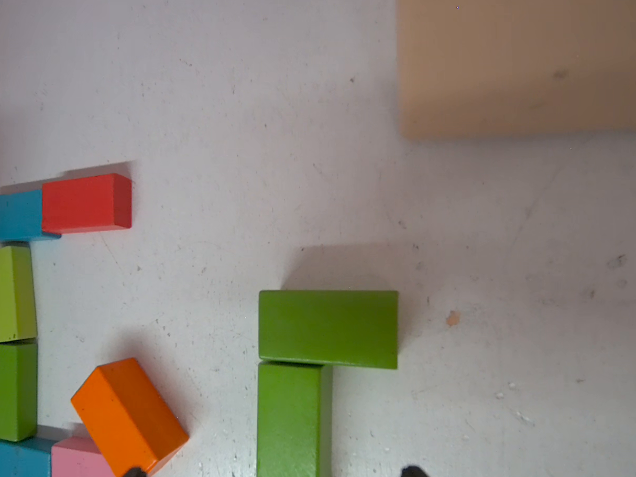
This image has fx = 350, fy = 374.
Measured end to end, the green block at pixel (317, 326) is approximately 0.06 m.
